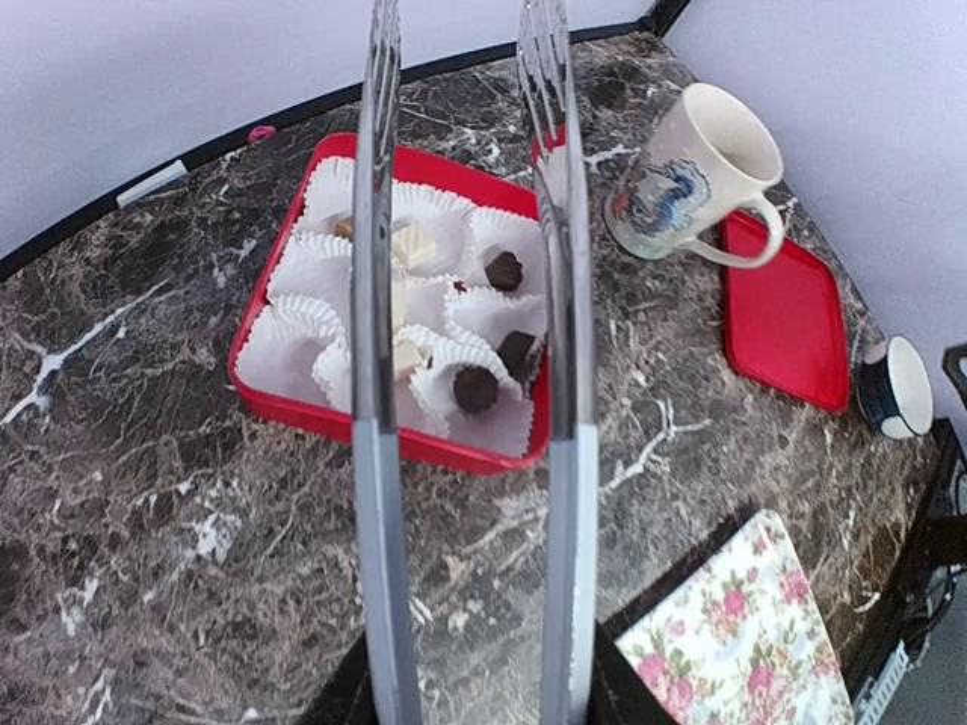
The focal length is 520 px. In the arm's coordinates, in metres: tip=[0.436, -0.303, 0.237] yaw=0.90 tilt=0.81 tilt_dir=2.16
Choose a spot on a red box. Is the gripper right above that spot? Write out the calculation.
Red box: pixel (417, 166)
Where the gripper would land: (371, 573)
Gap right in the image: about 0.014 m
Gap up in the image: about 0.259 m
Image right, in the arm's axes = (cos(yaw), sin(yaw)) = (cos(0.90), sin(0.90)) = (0.622, 0.783)
Image up, in the arm's axes = (-sin(yaw), cos(yaw)) = (-0.783, 0.622)
Move = gap right * image right + gap up * image up = 0.014 * (0.622, 0.783) + 0.259 * (-0.783, 0.622) = (-0.194, 0.172) m
Goal = tip + move = (0.436, -0.303) + (-0.194, 0.172) = (0.242, -0.131) m
Length of the move = sqrt((-0.194)^2 + 0.172^2) = 0.259 m
Lined up (within 0.02 m)? 0.259 >= 0.02, so no
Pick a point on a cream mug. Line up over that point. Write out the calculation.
Cream mug: pixel (710, 159)
Where the gripper would land: (371, 573)
Gap right in the image: about 0.191 m
Gap up in the image: about 0.246 m
Image right, in the arm's axes = (cos(yaw), sin(yaw)) = (cos(0.90), sin(0.90)) = (0.622, 0.783)
Image up, in the arm's axes = (-sin(yaw), cos(yaw)) = (-0.783, 0.622)
Move = gap right * image right + gap up * image up = 0.191 * (0.622, 0.783) + 0.246 * (-0.783, 0.622) = (-0.074, 0.303) m
Goal = tip + move = (0.436, -0.303) + (-0.074, 0.303) = (0.362, 0.000) m
Length of the move = sqrt((-0.074)^2 + 0.303^2) = 0.312 m
Lined up before moving (within 0.02 m)? 0.312 >= 0.02, so no
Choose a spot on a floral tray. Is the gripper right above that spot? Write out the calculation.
Floral tray: pixel (733, 650)
Where the gripper would land: (371, 573)
Gap right in the image: about 0.281 m
Gap up in the image: about -0.087 m
Image right, in the arm's axes = (cos(yaw), sin(yaw)) = (cos(0.90), sin(0.90)) = (0.622, 0.783)
Image up, in the arm's axes = (-sin(yaw), cos(yaw)) = (-0.783, 0.622)
Move = gap right * image right + gap up * image up = 0.281 * (0.622, 0.783) + (-0.087) * (-0.783, 0.622) = (0.243, 0.166) m
Goal = tip + move = (0.436, -0.303) + (0.243, 0.166) = (0.679, -0.137) m
Length of the move = sqrt(0.243^2 + 0.166^2) = 0.294 m
Lined up (within 0.02 m)? 0.294 >= 0.02, so no
